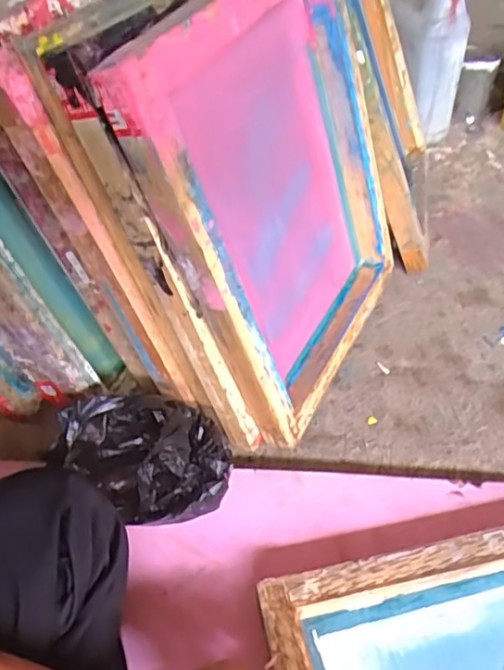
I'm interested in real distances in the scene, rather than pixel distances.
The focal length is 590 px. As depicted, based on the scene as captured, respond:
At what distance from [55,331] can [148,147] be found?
277 millimetres

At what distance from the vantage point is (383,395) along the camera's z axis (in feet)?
2.601

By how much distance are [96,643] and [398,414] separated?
46.5 cm

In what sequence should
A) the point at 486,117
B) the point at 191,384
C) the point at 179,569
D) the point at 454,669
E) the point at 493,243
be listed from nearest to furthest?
the point at 454,669 < the point at 179,569 < the point at 191,384 < the point at 493,243 < the point at 486,117

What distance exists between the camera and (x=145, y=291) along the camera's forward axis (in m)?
0.617

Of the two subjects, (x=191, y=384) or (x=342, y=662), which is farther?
(x=191, y=384)

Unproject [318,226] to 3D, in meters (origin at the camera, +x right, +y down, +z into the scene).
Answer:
(0.088, -0.142, 0.776)

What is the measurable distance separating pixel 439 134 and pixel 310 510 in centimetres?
88.1

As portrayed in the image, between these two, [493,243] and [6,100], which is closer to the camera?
[6,100]

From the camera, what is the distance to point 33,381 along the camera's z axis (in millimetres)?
775

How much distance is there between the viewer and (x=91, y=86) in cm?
47.3

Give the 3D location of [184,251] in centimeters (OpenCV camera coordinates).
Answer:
(-6.1, -7.6, 54.9)

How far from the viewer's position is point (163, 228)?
54.1 centimetres

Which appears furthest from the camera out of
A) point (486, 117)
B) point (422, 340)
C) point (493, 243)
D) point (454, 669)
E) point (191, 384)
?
point (486, 117)

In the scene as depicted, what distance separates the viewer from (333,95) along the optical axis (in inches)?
28.98

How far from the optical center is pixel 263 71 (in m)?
0.616

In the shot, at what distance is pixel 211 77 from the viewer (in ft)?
1.731

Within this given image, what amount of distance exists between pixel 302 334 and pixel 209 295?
225 millimetres

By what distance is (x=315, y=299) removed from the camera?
791 mm

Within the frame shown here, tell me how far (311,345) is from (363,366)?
83 mm

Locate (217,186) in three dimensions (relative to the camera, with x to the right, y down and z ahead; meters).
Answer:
(-0.033, -0.143, 0.578)

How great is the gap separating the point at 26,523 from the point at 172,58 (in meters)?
0.390

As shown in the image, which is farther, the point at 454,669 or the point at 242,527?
the point at 242,527
